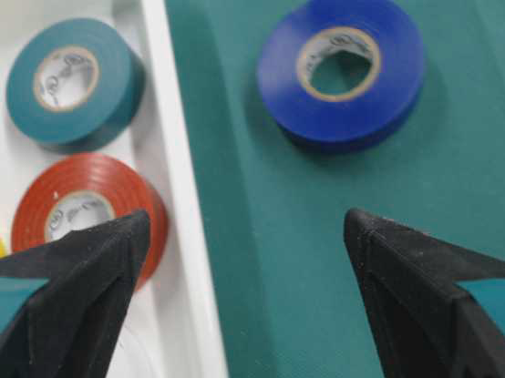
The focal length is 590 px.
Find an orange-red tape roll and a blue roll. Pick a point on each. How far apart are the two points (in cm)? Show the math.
Orange-red tape roll: at (88, 183), depth ≈ 28.1 cm
Blue roll: at (362, 24), depth ≈ 26.7 cm
Gap in the image plane ≈ 14.6 cm
Depth gap = 28.1 − 26.7 = 1.4 cm
Straight-line distance = √(gap in the image plane² + depth gap²) = √(14.6² + 1.4²) = 14.7 cm
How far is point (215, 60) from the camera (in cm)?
30.6
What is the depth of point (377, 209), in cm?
26.3
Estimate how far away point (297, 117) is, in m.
0.27
